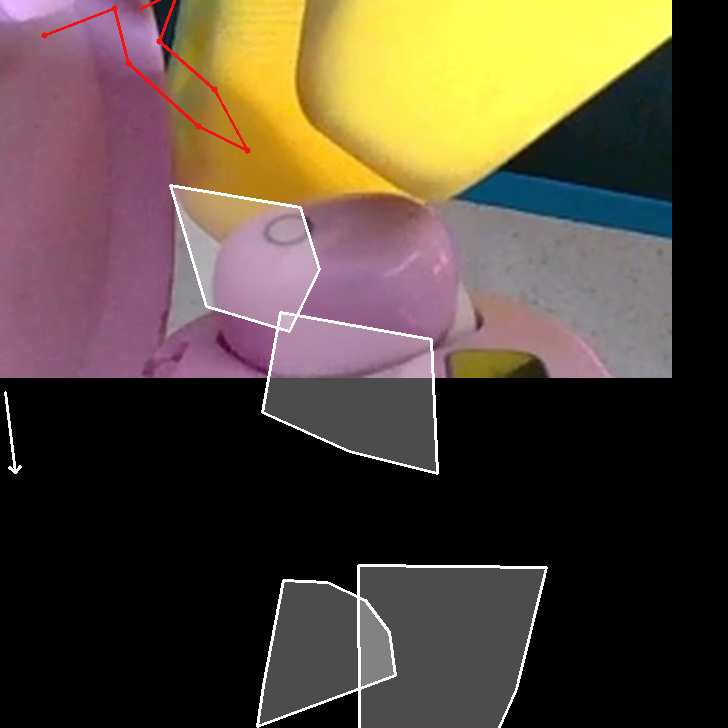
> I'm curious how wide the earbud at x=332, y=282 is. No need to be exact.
about 0.02 metres
